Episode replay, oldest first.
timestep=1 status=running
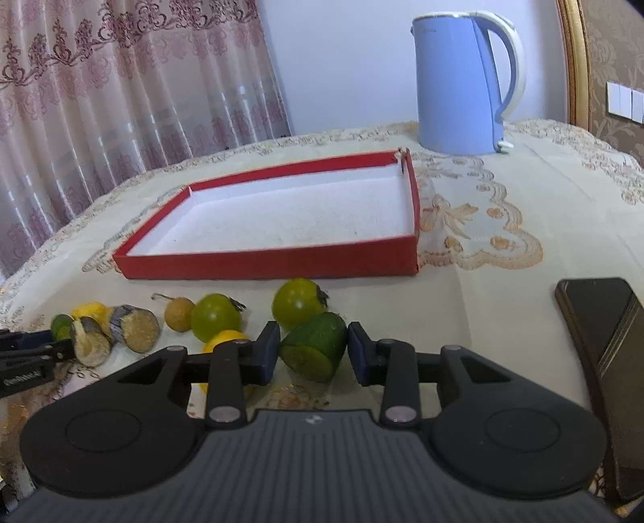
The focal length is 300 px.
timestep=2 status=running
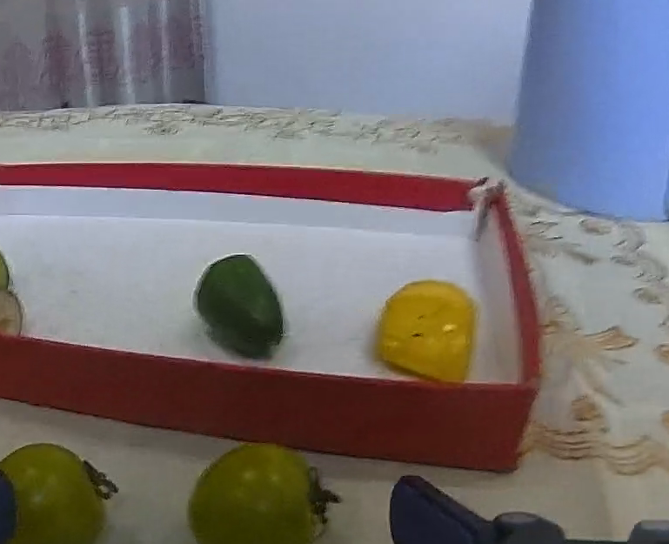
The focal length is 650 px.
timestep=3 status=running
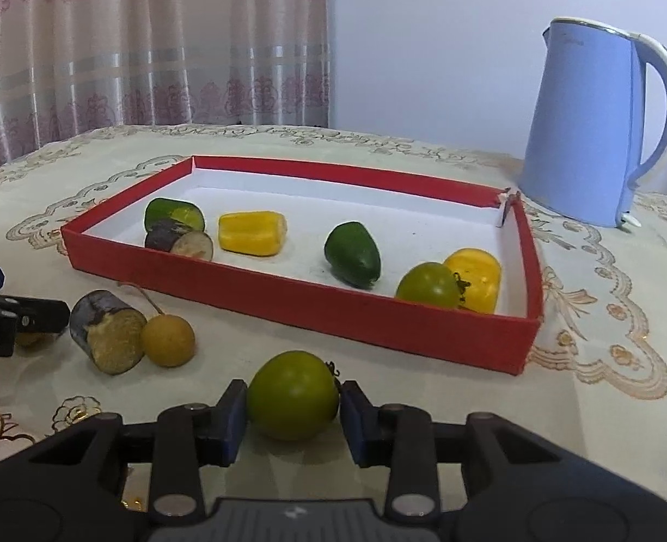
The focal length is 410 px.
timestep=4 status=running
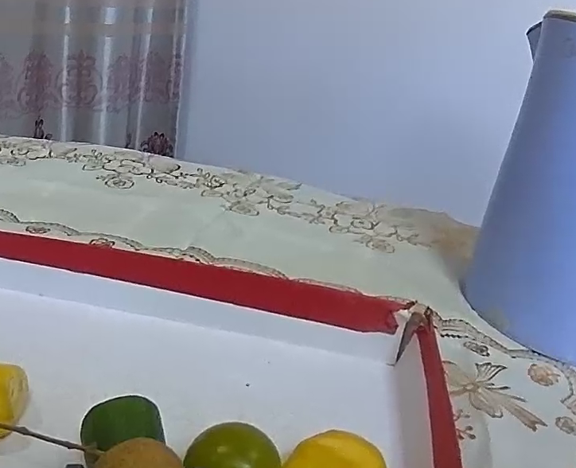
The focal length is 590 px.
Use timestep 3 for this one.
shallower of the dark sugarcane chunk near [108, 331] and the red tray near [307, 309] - The dark sugarcane chunk
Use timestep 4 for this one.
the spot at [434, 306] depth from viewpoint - 41.3 cm
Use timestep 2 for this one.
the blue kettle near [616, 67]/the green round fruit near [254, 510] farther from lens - The blue kettle
